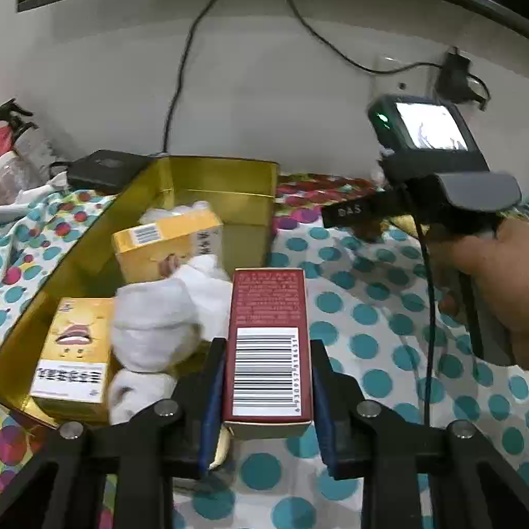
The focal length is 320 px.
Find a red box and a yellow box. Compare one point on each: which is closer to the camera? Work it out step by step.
Red box: pixel (267, 389), depth ≈ 9.7 cm
Yellow box: pixel (149, 251), depth ≈ 23.2 cm
Comparison: 9.7 < 23.2
Closer to the camera: red box
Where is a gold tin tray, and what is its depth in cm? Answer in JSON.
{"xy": [238, 188], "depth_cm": 39.3}
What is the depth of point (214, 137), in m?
0.458
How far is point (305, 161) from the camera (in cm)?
47.5
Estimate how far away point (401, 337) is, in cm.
24.1
